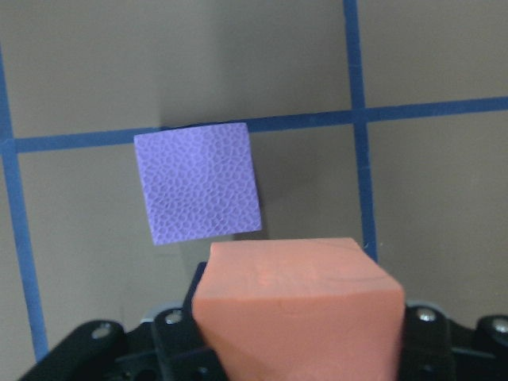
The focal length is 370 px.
Would the purple block @ (196,172) go between two walls 10 centimetres apart?
=> yes
For the purple block @ (196,172) and the orange block @ (295,309), whose distance to the camera is larger?
=> the purple block
Compute the norm of the vector from the purple block @ (196,172) to the orange block @ (295,309). I need it in cm. A rough figure will do. Spell it out.
=> eleven centimetres
